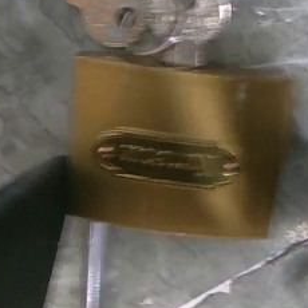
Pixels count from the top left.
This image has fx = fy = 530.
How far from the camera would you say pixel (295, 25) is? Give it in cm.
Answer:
about 13.6 centimetres
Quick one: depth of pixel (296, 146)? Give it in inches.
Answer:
about 5.8 inches
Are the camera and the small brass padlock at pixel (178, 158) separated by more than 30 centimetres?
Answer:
no
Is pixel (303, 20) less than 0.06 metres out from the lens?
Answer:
no
